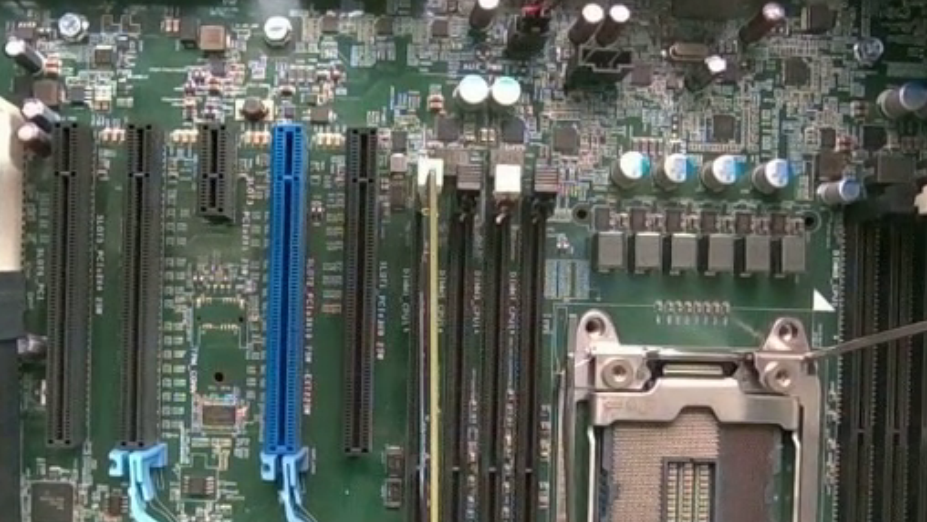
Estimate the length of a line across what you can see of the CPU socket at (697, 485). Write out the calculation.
Physical size ≈ 6.8 cm
Endpoints: (587, 486), (818, 484)
Size in the image = √((818 - 587)² + (486 - 484)²) = 231 px
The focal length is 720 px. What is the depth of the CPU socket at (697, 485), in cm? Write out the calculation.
Depth = focal length · physical size / size in the image = 720 · 6.8 / 231 = 21.2 cm
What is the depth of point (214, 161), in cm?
19.9
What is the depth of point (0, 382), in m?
0.19
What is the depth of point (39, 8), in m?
0.20
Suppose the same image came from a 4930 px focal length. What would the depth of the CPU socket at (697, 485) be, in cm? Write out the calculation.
Depth = focal length · physical size / size in the image = 4930 · 6.8 / 231 = 145.1 cm
